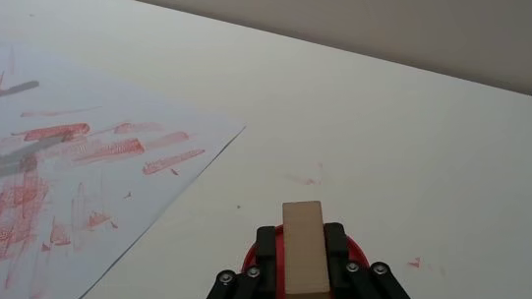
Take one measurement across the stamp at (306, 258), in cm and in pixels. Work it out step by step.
Physical size ≈ 1.6 cm
Edge pixels: (285, 260), (325, 257)
Size in the image = √((325 − 285)² + (260 − 257)²) = 40 px
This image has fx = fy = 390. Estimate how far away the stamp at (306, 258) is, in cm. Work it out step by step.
Distance from the camera = focal length × physical size / size in the image = 390 × 1.6 / 40 = 15.6 cm
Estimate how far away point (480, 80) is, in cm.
37.0
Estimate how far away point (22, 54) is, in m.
0.367
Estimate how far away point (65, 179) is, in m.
0.251
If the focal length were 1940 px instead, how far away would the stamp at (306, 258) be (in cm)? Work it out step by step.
Distance from the camera = focal length × physical size / size in the image = 1940 × 1.6 / 40 = 77.6 cm
